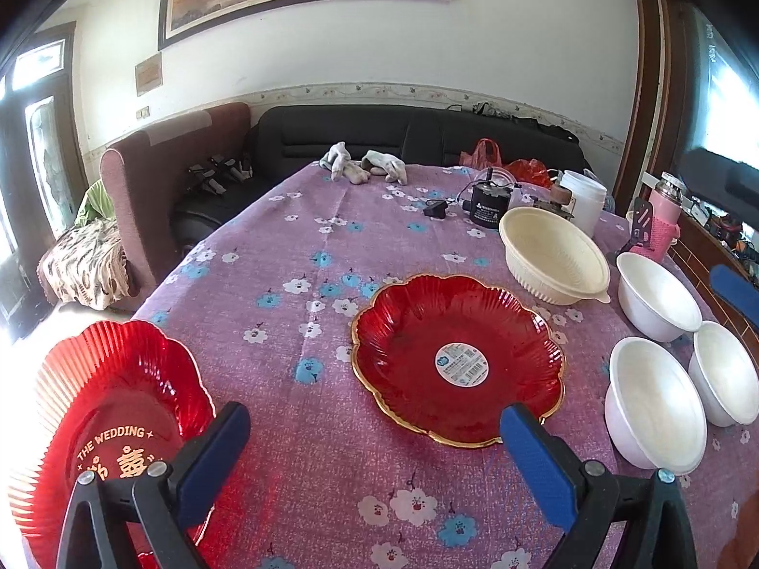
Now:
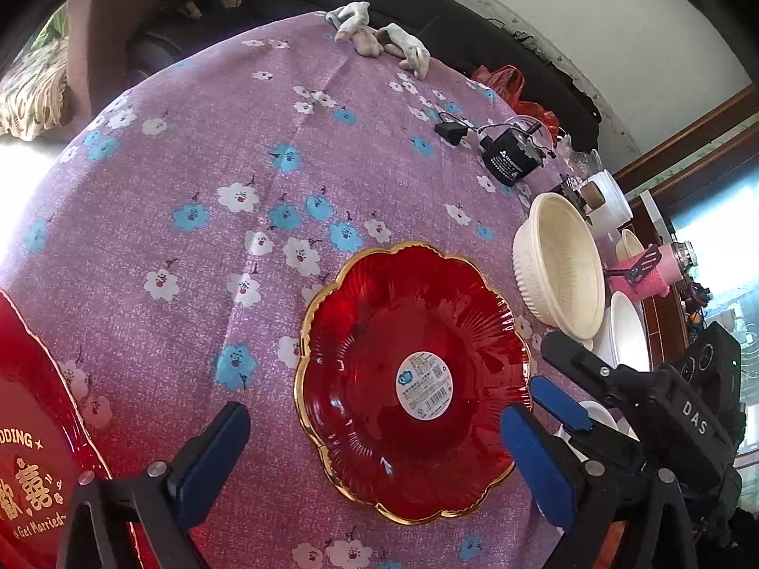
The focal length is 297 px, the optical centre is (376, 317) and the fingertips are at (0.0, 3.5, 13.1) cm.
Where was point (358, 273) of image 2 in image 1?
[383, 299]
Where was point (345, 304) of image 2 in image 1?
[379, 318]
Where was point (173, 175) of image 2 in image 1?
[251, 281]
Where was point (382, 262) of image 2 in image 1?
[398, 290]
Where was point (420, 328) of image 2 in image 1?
[445, 328]
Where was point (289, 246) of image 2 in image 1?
[336, 304]
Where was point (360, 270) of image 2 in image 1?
[383, 297]
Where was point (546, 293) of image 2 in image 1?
[542, 278]
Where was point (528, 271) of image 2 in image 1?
[520, 269]
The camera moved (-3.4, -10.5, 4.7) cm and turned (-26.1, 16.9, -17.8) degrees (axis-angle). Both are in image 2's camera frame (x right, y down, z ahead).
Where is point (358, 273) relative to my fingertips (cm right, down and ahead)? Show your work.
Match in image 1: (383, 299)
Lens distortion: small
Without the rotation = (383, 299) rotated by (26.1, -16.9, 17.8) degrees = (318, 135)
Disparity in y = 135 − 273 = -138 px
Pixels from centre = 135 − 317 = -182 px
Depth = (focal length × move down − pixels from centre × move ahead) / disparity = (297 × (-10.5) − (-182) × 4.7) / (-138) = (-3118.5 − (-855.4)) / (-138) = -2263.1 / (-138) = 16.4 cm
Right of the camera = (x − centre x) × depth / focal length = (358 − 376) × 16.4 / 297 = -1.0 cm
Down from the camera = (y − centre y) × depth / focal length = (273 − 317) × 16.4 / 297 = -2.4 cm
Offset = (right, down, depth) − fingertips = (-1.0, -2.4, 16.4) − (0.0, 3.5, 13.1) = (-1.0, -5.9, 3.3) cm
Would closing now pinch that exact spot? no
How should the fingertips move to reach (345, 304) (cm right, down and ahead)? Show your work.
Match in image 1: (379, 318)
Lens distortion: small
Without the rotation = (379, 318) rotated by (26.1, -16.9, 17.8) degrees = (307, 157)
Disparity in y = 157 − 304 = -147 px
Pixels from centre = 157 − 317 = -160 px
Depth = (focal length × move down − pixels from centre × move ahead) / disparity = (297 × (-10.5) − (-160) × 4.7) / (-147) = (-3118.5 − (-752)) / (-147) = -2366.5 / (-147) = 16.1 cm
Right of the camera = (x − centre x) × depth / focal length = (345 − 376) × 16.1 / 297 = -1.7 cm
Down from the camera = (y − centre y) × depth / focal length = (304 − 317) × 16.1 / 297 = -0.7 cm
Offset = (right, down, depth) − fingertips = (-1.7, -0.7, 16.1) − (0.0, 3.5, 13.1) = (-1.7, -4.2, 3.0) cm
Would closing now pinch that exact spot? no
